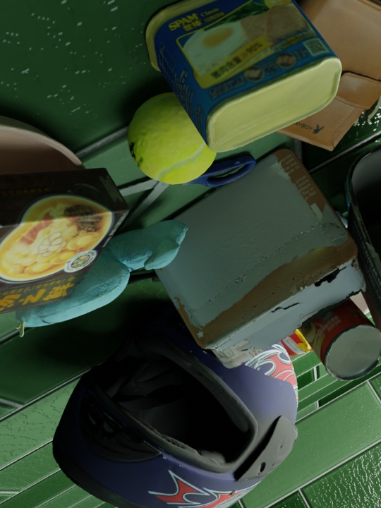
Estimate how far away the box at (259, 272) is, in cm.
64.4
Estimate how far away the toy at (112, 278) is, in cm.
57.0
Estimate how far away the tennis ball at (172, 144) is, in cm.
46.8
